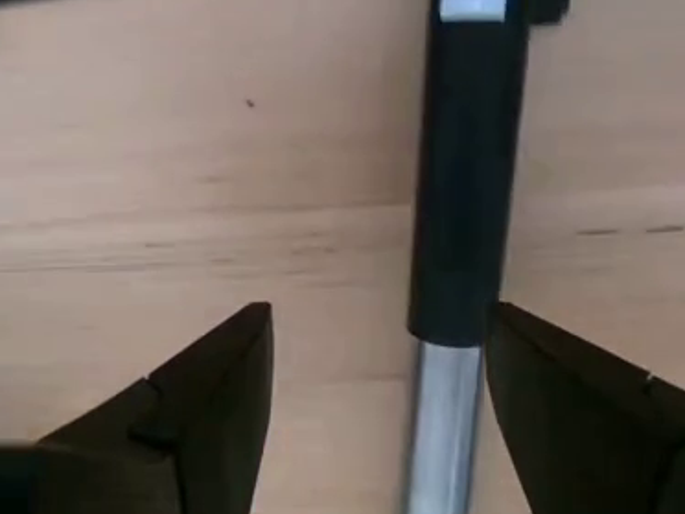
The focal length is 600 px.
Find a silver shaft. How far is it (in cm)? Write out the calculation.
Pixel: (442, 415)
Edges: (411, 449), (473, 455)
Span in pixels = √((473 − 411)² + (455 − 449)²) = 62 px
Actual span ≈ 1.6 cm
Depth = focal length × actual span ÷ span in pixels = 600 × 1.6 ÷ 62 = 15.5 cm
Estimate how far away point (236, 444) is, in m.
0.080
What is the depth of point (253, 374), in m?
0.089
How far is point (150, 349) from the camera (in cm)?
16.5
